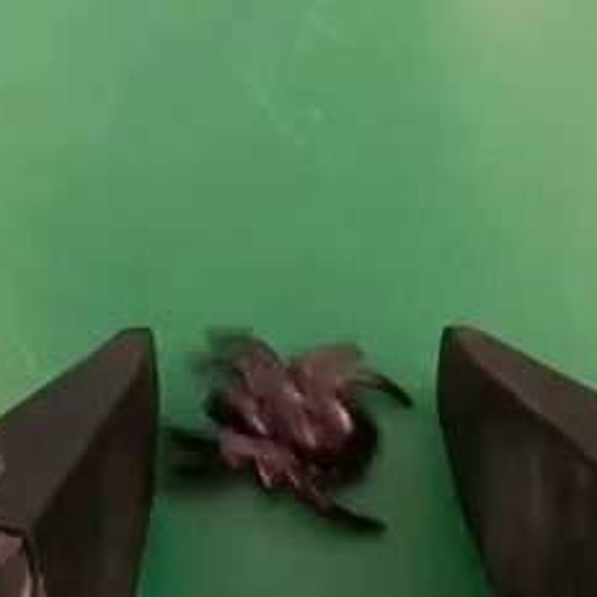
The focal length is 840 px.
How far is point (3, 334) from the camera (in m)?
0.123
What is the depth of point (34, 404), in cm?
8.3
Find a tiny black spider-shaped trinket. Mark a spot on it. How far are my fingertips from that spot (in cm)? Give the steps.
Where the fingertips would meet: at (297, 371), depth: about 11.0 cm
Tiny black spider-shaped trinket: at (295, 438), depth: about 10.7 cm
Ahead = object depth - fingertip depth = 10.7 - 11.0 = -0.3 cm
Right of the fingertips: about 0.0 cm
Down from the fingertips: about 0.8 cm
Total distance = sqrt(ahead^2 + right^2 + down^2) = sqrt((-0.3)^2 + 0.0^2 + 0.8^2) = 0.9 cm
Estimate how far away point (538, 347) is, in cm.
11.6
